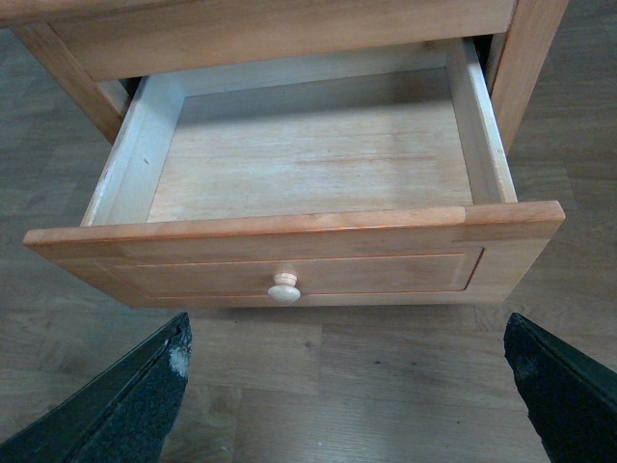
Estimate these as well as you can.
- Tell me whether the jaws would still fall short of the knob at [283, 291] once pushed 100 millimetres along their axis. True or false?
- true
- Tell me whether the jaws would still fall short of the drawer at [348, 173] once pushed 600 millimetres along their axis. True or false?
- false
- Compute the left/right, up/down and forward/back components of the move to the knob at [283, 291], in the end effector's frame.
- left 2.7 centimetres; down 11.0 centimetres; forward 15.2 centimetres
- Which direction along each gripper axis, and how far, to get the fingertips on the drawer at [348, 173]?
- right 3.1 centimetres; down 7.0 centimetres; forward 29.5 centimetres
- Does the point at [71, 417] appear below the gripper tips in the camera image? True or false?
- true
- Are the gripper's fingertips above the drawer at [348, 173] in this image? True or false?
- false
